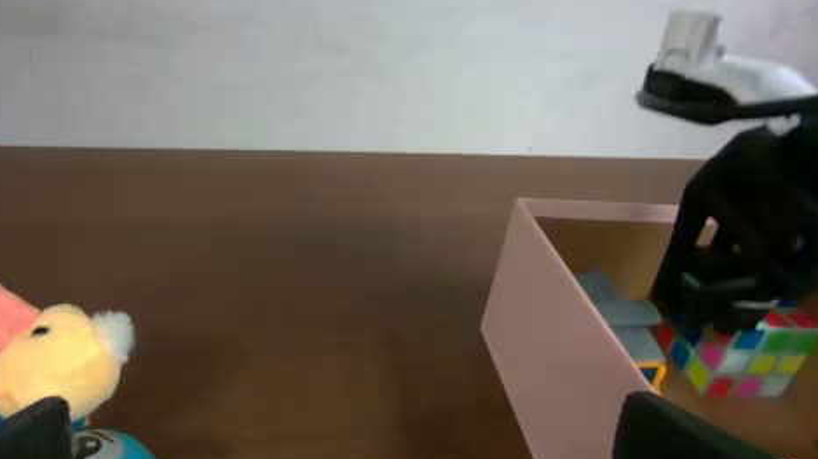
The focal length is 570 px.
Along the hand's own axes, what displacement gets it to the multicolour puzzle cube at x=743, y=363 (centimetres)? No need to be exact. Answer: right 24, down 16, forward 20
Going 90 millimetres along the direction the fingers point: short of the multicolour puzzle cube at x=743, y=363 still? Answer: yes
